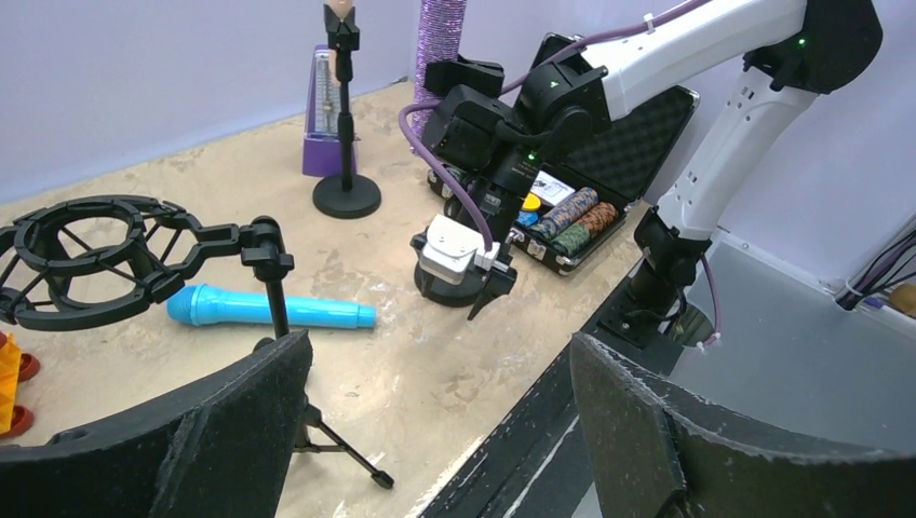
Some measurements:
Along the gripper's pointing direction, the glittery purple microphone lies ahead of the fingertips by 350 mm.
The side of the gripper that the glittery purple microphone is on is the left.
